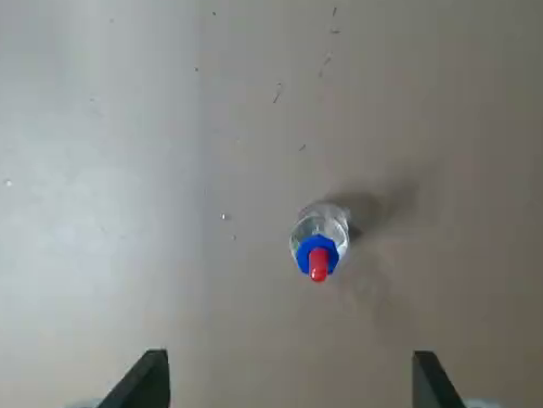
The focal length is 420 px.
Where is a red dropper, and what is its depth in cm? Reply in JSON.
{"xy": [319, 258], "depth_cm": 34.2}
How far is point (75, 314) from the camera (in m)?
0.49
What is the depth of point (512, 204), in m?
0.44
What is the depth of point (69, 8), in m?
0.41
